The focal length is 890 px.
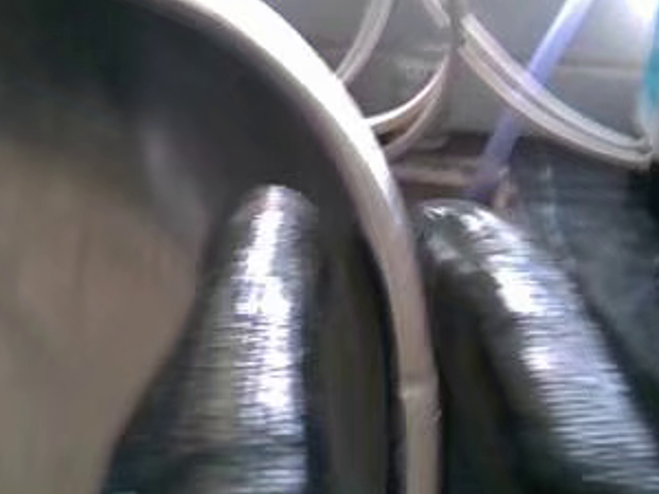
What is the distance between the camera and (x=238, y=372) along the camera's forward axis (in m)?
0.065

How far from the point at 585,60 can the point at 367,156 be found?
0.406m

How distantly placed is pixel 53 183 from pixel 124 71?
0.027 m

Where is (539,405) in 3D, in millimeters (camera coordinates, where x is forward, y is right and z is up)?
(65, 15, -11)

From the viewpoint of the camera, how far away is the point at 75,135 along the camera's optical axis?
0.534 ft

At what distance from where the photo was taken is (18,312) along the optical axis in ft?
0.510

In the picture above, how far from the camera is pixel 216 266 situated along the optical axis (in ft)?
0.266

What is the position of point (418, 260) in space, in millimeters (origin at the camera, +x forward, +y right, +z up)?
(92, 9, -1)

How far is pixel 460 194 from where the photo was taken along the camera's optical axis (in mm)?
464

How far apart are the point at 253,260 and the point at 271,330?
1.1cm

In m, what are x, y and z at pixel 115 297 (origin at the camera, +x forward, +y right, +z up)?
(0.153, -0.038, -0.009)

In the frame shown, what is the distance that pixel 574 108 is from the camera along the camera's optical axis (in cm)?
48.8

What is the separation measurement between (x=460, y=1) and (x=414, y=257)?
0.286 meters

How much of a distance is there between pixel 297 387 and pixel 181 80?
93 mm

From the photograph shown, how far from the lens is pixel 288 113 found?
0.121m

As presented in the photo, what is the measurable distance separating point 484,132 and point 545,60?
0.195 ft

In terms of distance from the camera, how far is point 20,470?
139 millimetres

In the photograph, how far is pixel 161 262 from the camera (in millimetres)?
153
